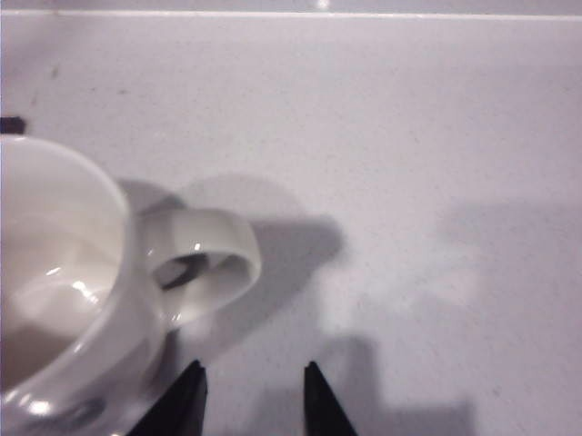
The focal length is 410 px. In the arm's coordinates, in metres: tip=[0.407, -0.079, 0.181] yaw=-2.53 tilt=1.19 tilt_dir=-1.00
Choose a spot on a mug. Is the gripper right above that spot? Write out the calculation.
Mug: at (55, 272)
Where the gripper would land: below the picture
Offset right in the picture ≈ -0.097 m
Offset up in the picture ≈ 0.064 m
Picture right, in the arm's axes = (cos(yaw), sin(yaw)) = (cos(-2.53), sin(-2.53)) = (-0.819, -0.574)
Picture up, in the arm's axes = (-sin(yaw), cos(yaw)) = (0.574, -0.819)
Move = offset right × picture right + offset up × picture up = -0.097 × (-0.819, -0.574) + 0.064 × (0.574, -0.819) = (0.116, 0.003) m
Goal = tip + move = (0.407, -0.079) + (0.116, 0.003) = (0.523, -0.076) m
Distance to move = √(0.116² + 0.003²) = 0.116 m
Lined up (within 0.02 m)? 0.116 ≥ 0.02, so no
